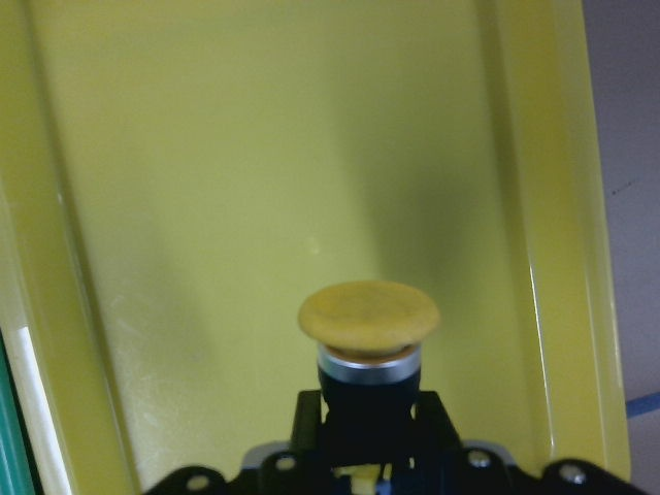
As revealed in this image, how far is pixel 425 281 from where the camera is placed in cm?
24.0

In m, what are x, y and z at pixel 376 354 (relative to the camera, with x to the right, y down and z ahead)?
(0.011, 0.030, 0.130)

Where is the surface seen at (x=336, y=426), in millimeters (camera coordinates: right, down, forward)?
(0, 51, 134)

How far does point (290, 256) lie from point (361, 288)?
8.3 centimetres

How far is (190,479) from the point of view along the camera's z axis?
0.107m

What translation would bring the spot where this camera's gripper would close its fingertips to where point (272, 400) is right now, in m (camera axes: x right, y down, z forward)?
(-0.042, 0.017, 0.077)

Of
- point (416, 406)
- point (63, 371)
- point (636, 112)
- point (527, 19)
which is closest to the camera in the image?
point (416, 406)

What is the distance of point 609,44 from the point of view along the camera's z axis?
0.239 meters

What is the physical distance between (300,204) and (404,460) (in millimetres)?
130

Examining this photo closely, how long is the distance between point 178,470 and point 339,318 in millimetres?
55

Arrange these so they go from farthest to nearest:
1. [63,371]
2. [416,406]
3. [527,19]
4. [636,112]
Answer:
[636,112] > [527,19] > [63,371] > [416,406]

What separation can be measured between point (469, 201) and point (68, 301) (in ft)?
0.630

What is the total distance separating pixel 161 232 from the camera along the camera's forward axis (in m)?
0.222

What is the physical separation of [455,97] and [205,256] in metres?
0.142

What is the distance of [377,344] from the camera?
0.128 m

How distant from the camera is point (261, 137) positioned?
22.3 centimetres

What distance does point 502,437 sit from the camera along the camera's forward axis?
25.2 centimetres

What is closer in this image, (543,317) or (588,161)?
(588,161)

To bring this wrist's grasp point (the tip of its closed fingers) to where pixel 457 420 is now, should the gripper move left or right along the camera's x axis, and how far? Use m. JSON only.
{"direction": "right", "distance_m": 0.023}

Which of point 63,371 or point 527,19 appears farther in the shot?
point 527,19

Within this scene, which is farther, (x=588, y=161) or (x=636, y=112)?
(x=636, y=112)

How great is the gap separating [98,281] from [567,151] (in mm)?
226

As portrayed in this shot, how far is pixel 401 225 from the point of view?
235mm

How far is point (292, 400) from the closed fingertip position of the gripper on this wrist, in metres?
0.086

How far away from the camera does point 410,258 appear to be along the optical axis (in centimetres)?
23.8

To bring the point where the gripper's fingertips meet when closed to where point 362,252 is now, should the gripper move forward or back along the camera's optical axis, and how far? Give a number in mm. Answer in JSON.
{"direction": "forward", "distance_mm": 75}

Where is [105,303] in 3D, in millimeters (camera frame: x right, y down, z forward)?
(-107, 28, 222)
